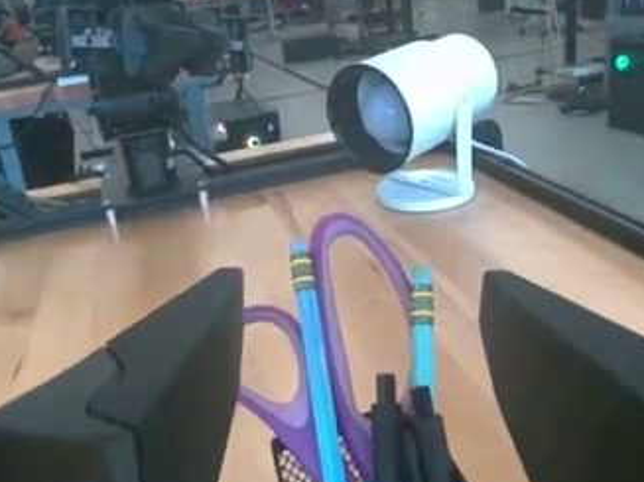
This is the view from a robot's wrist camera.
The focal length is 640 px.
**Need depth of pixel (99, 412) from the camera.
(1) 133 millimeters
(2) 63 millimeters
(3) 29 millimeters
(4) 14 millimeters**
(2) 63 millimeters

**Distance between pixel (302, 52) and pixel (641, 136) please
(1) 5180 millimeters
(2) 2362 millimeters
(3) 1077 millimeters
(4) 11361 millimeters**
(2) 2362 millimeters

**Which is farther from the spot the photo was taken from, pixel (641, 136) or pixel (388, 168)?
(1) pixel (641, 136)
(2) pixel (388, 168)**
(1) pixel (641, 136)

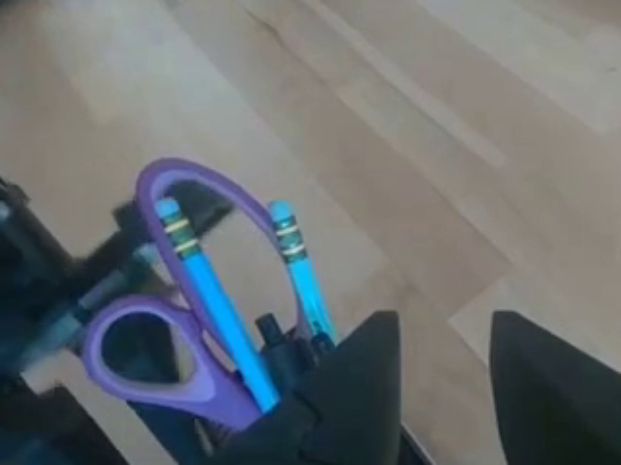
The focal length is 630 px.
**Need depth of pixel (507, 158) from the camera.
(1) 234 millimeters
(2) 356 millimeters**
(2) 356 millimeters

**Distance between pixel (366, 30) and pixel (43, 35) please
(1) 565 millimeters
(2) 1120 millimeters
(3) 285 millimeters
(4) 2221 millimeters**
(3) 285 millimeters

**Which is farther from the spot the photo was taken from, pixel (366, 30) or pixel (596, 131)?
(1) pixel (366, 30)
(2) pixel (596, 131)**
(1) pixel (366, 30)

